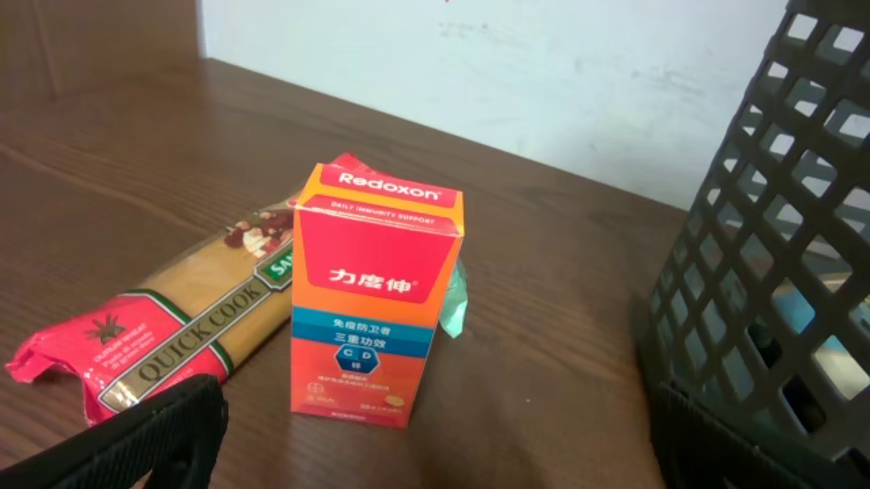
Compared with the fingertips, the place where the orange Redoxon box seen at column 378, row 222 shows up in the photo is higher.
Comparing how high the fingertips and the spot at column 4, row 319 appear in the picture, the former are lower.
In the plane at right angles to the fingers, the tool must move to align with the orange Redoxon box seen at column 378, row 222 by 2.3 centimeters left and 0.3 centimeters up.
